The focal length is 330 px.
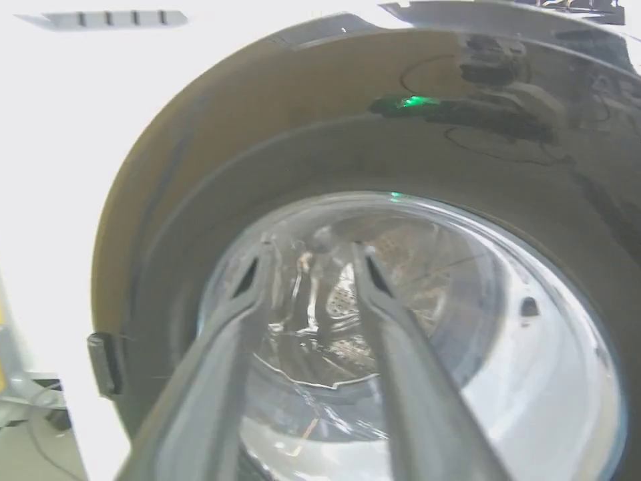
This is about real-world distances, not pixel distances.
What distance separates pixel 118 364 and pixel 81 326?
5.7 centimetres

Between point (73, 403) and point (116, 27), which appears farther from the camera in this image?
point (73, 403)

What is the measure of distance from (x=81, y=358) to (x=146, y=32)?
0.304 metres

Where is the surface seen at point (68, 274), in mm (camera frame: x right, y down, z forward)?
(-230, 32, 291)

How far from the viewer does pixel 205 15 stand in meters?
0.256

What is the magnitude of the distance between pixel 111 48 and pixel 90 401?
1.103ft

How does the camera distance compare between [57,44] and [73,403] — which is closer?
[57,44]

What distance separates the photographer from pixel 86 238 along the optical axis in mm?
285

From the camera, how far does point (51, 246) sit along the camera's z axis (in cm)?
28.4

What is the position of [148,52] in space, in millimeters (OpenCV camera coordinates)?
(-141, -154, 257)

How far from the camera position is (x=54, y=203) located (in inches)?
10.83

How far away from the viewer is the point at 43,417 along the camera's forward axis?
817mm

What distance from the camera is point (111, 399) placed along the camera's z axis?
0.973 feet

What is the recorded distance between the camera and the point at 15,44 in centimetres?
24.7

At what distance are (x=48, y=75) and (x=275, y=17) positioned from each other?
19.3 centimetres

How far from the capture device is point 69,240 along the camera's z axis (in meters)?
0.284

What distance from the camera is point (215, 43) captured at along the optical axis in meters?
0.259

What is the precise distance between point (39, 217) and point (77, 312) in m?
0.093

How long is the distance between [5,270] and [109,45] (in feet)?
2.852

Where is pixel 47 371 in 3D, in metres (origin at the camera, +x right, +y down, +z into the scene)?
(-0.752, 0.361, 0.874)
